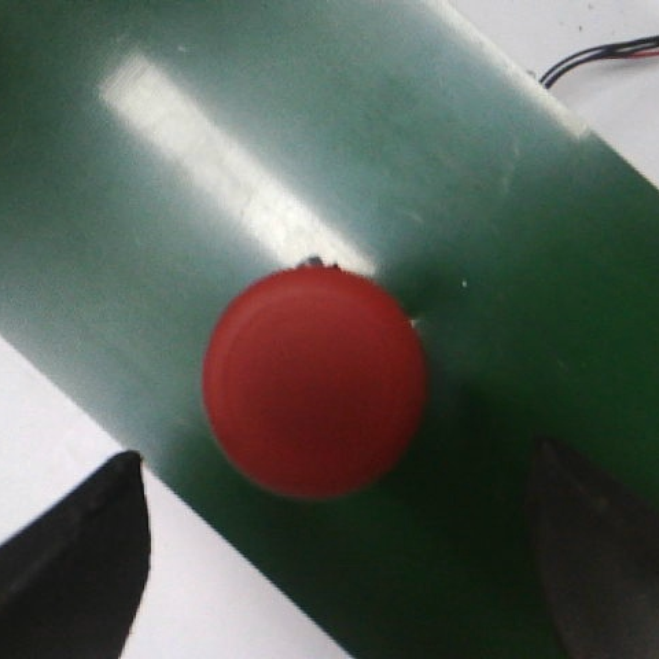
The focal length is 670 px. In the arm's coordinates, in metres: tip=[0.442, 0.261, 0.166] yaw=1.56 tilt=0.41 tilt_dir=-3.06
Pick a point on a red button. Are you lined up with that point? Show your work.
Red button: at (315, 370)
Where the gripper would land: (352, 490)
Gap right in the image ≈ -0.006 m
Gap up in the image ≈ 0.022 m
Image right, in the arm's axes = (cos(yaw), sin(yaw)) = (cos(1.56), sin(1.56)) = (0.011, 1.000)
Image up, in the arm's axes = (-sin(yaw), cos(yaw)) = (-1.000, 0.011)
Move = gap right × image right + gap up × image up = -0.006 × (0.011, 1.000) + 0.022 × (-1.000, 0.011) = (-0.022, -0.006) m
Goal = tip + move = (0.442, 0.261) + (-0.022, -0.006) = (0.420, 0.255) m
Length of the move = √((-0.022)² + (-0.006)²) = 0.023 m
Lined up (within 0.02 m)? 0.023 ≥ 0.02, so no
